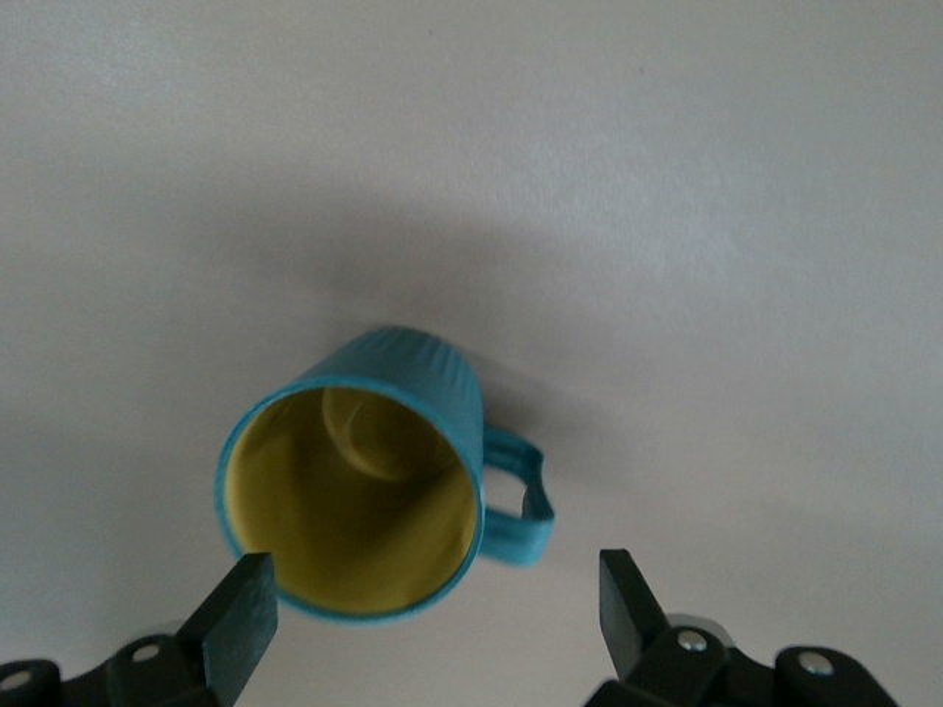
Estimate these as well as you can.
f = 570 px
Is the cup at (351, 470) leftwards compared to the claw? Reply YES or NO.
YES
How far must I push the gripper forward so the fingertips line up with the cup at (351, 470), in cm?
It's 10.2 cm.
